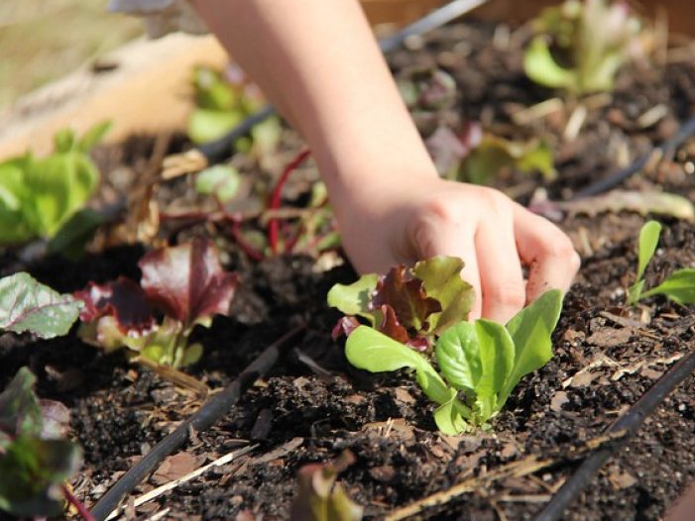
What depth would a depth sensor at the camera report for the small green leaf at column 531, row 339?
About 0.598m.
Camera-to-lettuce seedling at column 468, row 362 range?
About 0.599m.
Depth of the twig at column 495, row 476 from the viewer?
About 0.556m.
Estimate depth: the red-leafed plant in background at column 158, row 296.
About 0.702m.
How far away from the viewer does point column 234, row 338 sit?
About 0.749m.
